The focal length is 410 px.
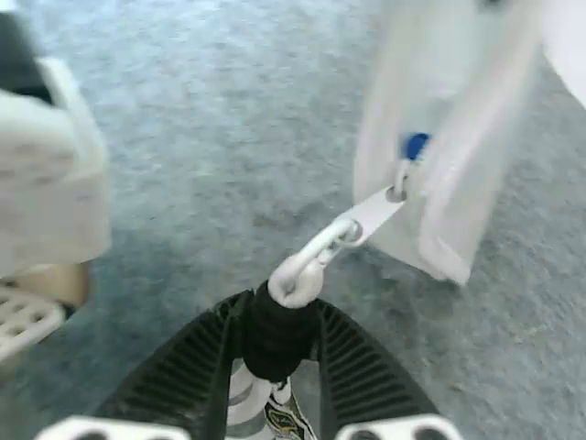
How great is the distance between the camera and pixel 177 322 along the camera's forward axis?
8.14 inches

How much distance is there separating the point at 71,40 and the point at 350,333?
250mm

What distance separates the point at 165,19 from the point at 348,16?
0.144m

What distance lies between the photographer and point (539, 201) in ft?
1.043

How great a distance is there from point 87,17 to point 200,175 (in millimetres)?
128

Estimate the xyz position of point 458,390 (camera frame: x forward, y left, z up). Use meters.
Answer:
(0.238, -0.090, -0.097)

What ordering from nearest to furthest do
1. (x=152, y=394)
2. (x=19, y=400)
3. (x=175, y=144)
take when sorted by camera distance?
(x=152, y=394) < (x=19, y=400) < (x=175, y=144)

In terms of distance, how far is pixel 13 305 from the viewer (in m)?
0.174

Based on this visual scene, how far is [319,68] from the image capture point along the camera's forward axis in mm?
303

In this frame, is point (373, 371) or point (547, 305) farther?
point (547, 305)

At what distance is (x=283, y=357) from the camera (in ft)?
0.392

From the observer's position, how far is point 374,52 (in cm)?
32.8

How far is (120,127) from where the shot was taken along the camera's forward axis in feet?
0.783

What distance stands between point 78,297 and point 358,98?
22.2cm

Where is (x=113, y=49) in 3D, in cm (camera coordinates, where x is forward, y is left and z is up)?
(25.8, 11.7, 10.7)

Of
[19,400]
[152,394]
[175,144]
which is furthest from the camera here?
[175,144]

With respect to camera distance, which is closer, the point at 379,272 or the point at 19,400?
the point at 19,400

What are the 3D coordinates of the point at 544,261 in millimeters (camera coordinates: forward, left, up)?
(296, -173, -29)

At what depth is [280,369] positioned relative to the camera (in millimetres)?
121

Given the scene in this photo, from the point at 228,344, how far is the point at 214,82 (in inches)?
8.13

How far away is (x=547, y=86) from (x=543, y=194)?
0.125 meters

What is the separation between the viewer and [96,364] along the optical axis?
0.189 meters

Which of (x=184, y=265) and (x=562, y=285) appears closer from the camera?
(x=184, y=265)
